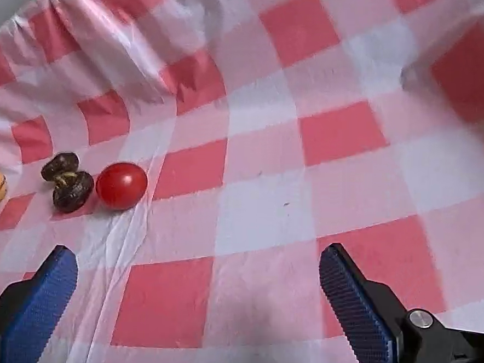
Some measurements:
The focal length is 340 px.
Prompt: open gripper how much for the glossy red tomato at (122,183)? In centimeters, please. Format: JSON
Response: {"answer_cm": 3.5}

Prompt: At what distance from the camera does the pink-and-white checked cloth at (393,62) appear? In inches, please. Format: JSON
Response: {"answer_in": 8.8}

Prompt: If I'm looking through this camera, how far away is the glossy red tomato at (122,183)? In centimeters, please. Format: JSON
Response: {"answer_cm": 24.0}

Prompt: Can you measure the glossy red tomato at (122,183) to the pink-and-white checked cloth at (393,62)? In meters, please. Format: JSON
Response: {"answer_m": 0.226}

